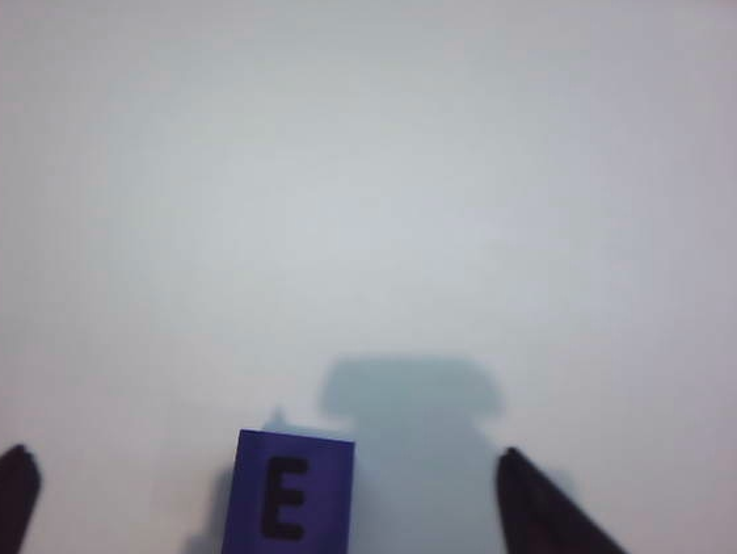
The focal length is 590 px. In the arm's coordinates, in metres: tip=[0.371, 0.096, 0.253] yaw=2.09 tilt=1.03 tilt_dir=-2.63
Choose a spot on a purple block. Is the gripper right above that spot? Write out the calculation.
Purple block: at (290, 496)
Going straight down, the gripper lands at: (303, 517)
Gap right in the picture ≈ -0.006 m
Gap up in the picture ≈ 0.008 m
Picture right, in the arm's axes = (cos(yaw), sin(yaw)) = (cos(2.09), sin(2.09)) = (-0.496, 0.868)
Picture up, in the arm's axes = (-sin(yaw), cos(yaw)) = (-0.868, -0.496)
Move = gap right · picture right + gap up · picture up = -0.006 · (-0.496, 0.868) + 0.008 · (-0.868, -0.496) = (-0.004, -0.009) m
New position = tip + move = (0.371, 0.096) + (-0.004, -0.009) = (0.367, 0.087) m
Distance to move = √((-0.004)² + (-0.009)²) = 0.010 m
Lined up (within 0.02 m)? 0.010 < 0.02, so yes
